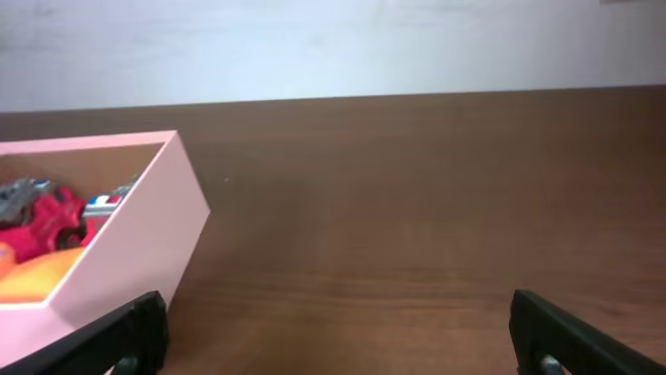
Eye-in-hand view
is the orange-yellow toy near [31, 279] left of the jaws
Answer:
Yes
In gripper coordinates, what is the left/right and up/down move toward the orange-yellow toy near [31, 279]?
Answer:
Left: 21.3 cm, down: 8.8 cm
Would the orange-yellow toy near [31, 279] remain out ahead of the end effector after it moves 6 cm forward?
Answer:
Yes
